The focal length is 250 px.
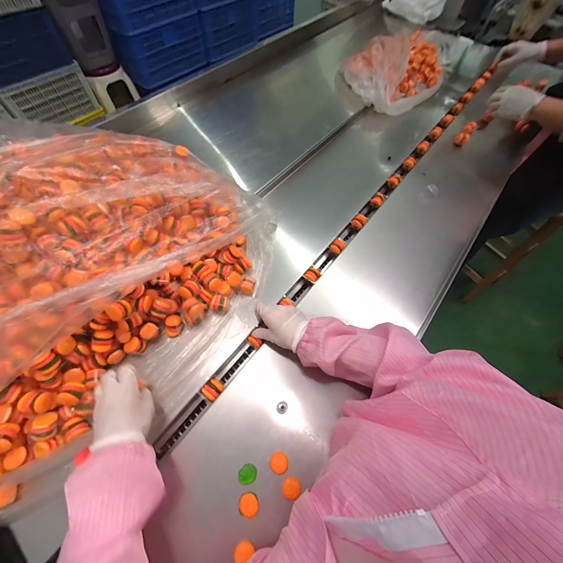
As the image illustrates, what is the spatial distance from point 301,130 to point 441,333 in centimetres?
187.4

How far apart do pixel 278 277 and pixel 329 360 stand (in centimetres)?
133.0

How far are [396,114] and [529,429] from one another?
97.0cm

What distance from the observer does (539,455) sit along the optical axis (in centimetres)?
19.6

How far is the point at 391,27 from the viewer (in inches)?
48.52

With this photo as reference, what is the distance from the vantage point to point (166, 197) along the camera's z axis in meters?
0.47

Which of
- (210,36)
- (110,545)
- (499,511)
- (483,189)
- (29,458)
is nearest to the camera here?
(499,511)

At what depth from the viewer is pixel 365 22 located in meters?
1.25

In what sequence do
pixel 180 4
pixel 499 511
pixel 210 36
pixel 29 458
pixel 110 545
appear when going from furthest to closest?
pixel 210 36
pixel 180 4
pixel 29 458
pixel 110 545
pixel 499 511

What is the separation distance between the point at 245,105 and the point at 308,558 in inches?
110.84

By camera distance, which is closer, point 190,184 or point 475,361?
point 475,361

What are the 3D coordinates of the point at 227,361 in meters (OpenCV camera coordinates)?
(-0.104, 0.152, 0.483)

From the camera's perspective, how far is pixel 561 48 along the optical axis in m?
0.95

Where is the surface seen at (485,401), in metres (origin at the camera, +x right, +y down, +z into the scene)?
(0.191, 0.113, 0.237)

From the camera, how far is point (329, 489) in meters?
0.26

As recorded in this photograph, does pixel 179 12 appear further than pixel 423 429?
Yes

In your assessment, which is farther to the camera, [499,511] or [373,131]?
[373,131]

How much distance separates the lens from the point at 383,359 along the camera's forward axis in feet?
1.26

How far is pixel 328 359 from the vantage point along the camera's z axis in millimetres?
386

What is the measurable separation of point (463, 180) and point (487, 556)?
3.440 feet

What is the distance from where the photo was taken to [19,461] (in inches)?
14.48

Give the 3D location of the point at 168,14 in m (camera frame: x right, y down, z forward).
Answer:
(-0.733, -1.737, 1.652)

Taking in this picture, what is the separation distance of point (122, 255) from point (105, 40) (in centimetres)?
202.9
